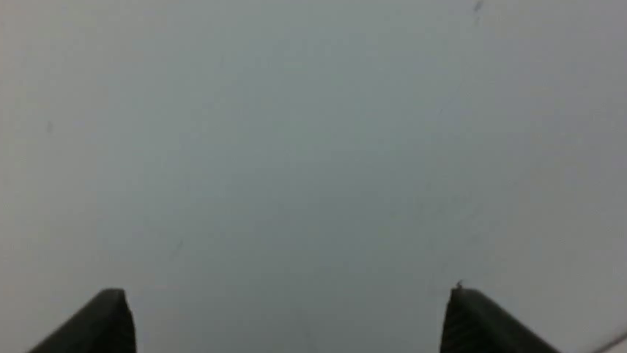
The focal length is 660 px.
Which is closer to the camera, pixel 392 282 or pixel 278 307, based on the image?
pixel 278 307

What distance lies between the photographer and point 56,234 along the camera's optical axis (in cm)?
19.1

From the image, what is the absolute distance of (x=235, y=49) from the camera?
0.659 feet

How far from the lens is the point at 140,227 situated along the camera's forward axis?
0.690 feet

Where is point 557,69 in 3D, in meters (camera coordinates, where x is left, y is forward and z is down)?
(-0.117, 0.328, -0.052)

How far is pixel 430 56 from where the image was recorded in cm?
26.2

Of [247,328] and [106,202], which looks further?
[247,328]

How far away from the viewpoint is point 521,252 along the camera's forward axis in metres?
0.403

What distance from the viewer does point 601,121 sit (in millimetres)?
386

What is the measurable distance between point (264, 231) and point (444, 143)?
97 mm

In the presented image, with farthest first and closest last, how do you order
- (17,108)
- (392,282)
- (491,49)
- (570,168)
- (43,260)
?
1. (570,168)
2. (392,282)
3. (491,49)
4. (43,260)
5. (17,108)

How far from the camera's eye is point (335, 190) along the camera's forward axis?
0.866 feet

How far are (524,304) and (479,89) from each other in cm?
20.1

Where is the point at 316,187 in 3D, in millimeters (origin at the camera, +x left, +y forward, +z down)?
(-1, 256, 4)

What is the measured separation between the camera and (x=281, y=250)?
0.858 feet

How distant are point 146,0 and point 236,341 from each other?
15.1cm

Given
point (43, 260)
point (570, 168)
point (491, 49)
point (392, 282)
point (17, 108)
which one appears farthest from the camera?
point (570, 168)

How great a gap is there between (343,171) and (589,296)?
0.321 m

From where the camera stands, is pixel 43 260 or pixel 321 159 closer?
pixel 43 260

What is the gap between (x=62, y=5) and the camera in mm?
161

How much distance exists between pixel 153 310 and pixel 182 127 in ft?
0.234

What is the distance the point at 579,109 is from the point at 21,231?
291mm

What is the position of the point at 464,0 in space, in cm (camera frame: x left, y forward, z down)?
(-5.8, 26.0, -6.8)
